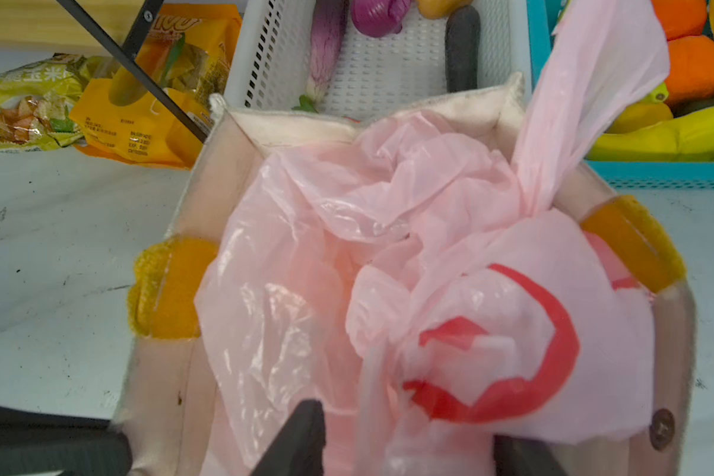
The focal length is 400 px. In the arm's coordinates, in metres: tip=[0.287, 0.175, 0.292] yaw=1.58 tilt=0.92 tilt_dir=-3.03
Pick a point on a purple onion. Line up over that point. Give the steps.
Purple onion: at (381, 2)
Spot straight below the gripper: (439, 397)
Offset right in the image ≈ -0.041 m
Offset up in the image ≈ 0.358 m
Image right, in the arm's axes = (cos(yaw), sin(yaw)) = (cos(1.58), sin(1.58)) = (-0.009, 1.000)
Image up, in the arm's axes = (-sin(yaw), cos(yaw)) = (-1.000, -0.009)
Move = offset right × image right + offset up × image up = -0.041 × (-0.009, 1.000) + 0.358 × (-1.000, -0.009) = (-0.358, -0.044) m
New position = tip + move = (0.287, 0.175) + (-0.358, -0.044) = (-0.071, 0.131) m
Length of the move = √((-0.358)² + (-0.044)²) = 0.361 m
Lined up before the move (within 0.02 m)? 0.361 ≥ 0.02, so no
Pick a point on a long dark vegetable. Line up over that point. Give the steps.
Long dark vegetable: at (461, 40)
Spot straight below the gripper: (439, 397)
Offset right in the image ≈ 0.041 m
Offset up in the image ≈ 0.321 m
Image right, in the arm's axes = (cos(yaw), sin(yaw)) = (cos(1.58), sin(1.58)) = (-0.009, 1.000)
Image up, in the arm's axes = (-sin(yaw), cos(yaw)) = (-1.000, -0.009)
Move = offset right × image right + offset up × image up = 0.041 × (-0.009, 1.000) + 0.321 × (-1.000, -0.009) = (-0.321, 0.038) m
New position = tip + move = (0.287, 0.175) + (-0.321, 0.038) = (-0.034, 0.213) m
Length of the move = √((-0.321)² + 0.038²) = 0.323 m
Lined up before the move (within 0.02 m)? 0.323 ≥ 0.02, so no
